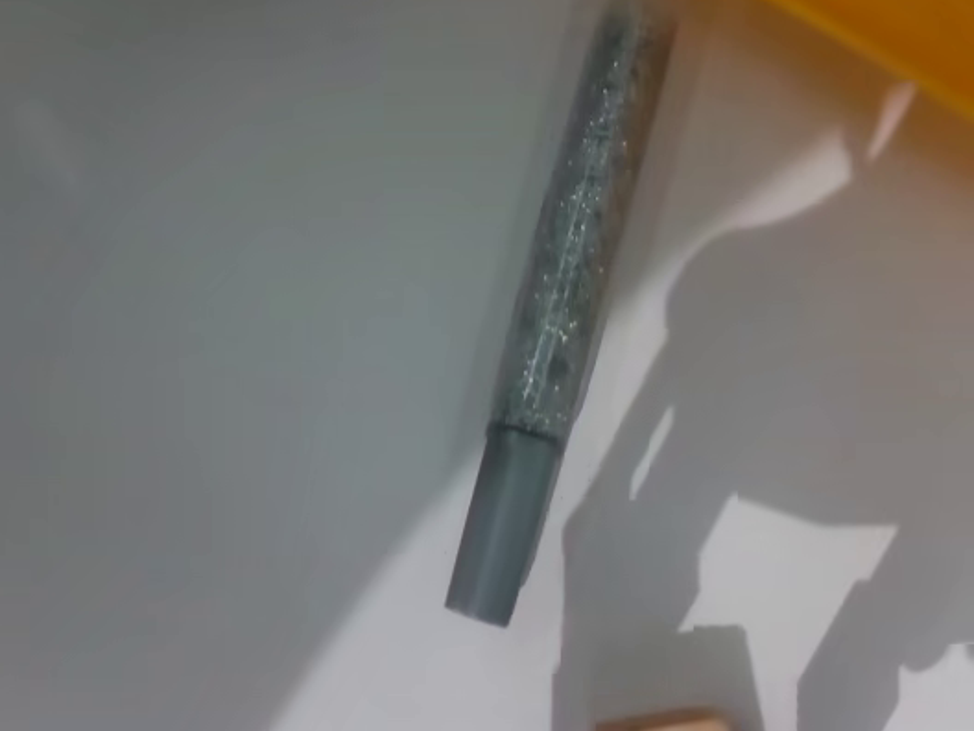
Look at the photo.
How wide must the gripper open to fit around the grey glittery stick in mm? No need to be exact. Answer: 15 millimetres
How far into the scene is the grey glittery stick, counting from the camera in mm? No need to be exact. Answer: 197 millimetres
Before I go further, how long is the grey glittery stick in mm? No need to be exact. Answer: 114 millimetres
